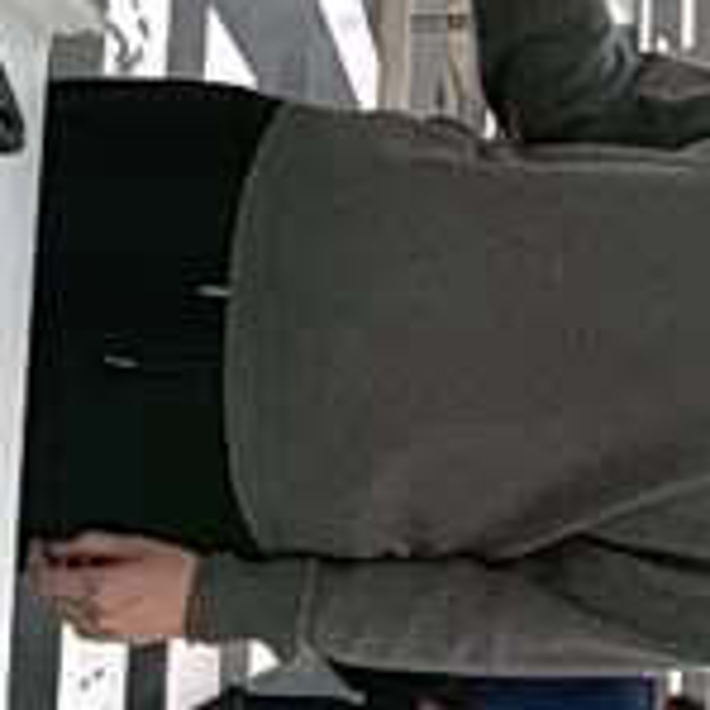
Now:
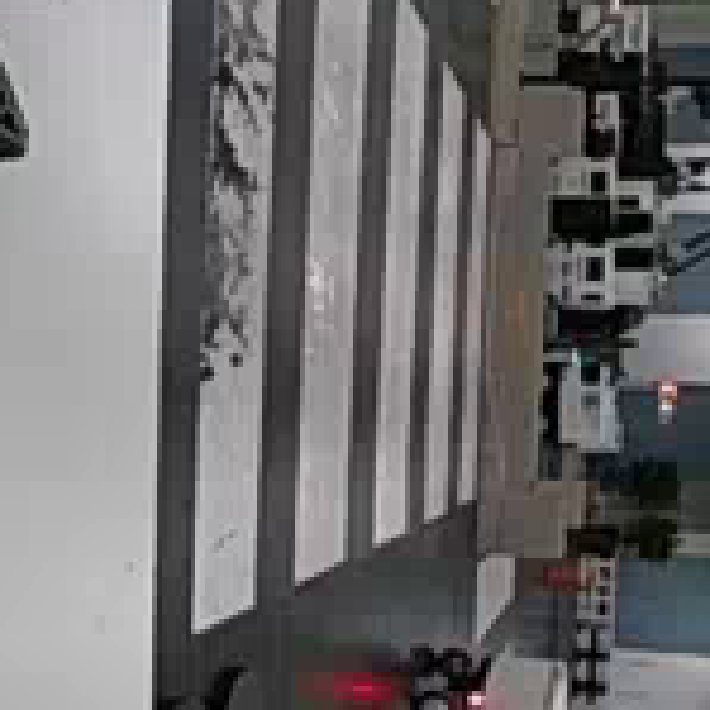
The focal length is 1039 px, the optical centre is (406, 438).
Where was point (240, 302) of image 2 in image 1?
hidden
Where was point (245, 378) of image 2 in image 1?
hidden
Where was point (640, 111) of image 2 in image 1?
hidden
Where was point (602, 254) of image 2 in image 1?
hidden
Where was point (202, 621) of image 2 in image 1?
out of view
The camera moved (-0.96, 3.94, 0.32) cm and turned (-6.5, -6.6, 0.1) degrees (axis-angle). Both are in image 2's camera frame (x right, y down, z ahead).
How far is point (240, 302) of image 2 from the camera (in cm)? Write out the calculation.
Match in image 1: hidden, so can't triangulate
Estimated depth ≈ 269.4 cm
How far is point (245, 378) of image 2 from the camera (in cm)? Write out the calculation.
Match in image 1: hidden, so can't triangulate
Estimated depth ≈ 277.1 cm
